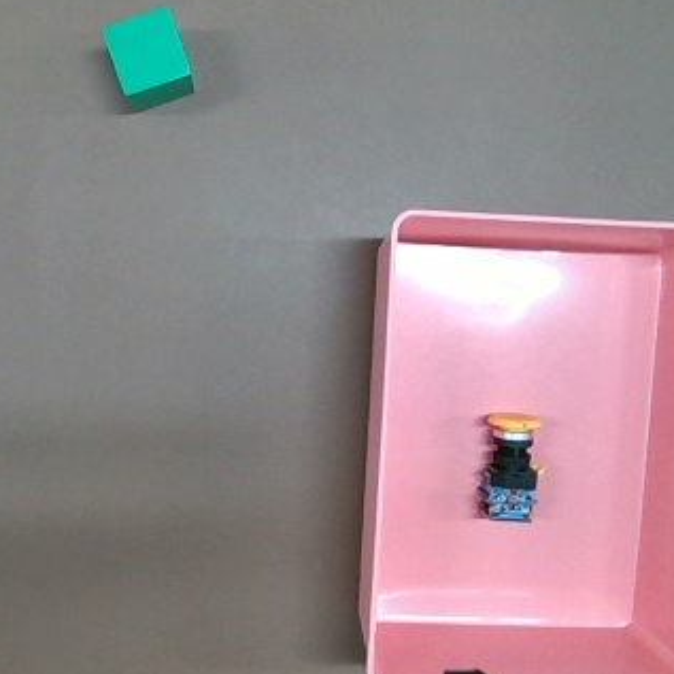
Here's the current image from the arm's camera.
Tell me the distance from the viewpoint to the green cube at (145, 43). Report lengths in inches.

Looking through the camera, the green cube at (145, 43) is about 22 in away.

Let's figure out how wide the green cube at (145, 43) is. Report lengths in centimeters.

Edge to edge, the green cube at (145, 43) spans 5 cm.

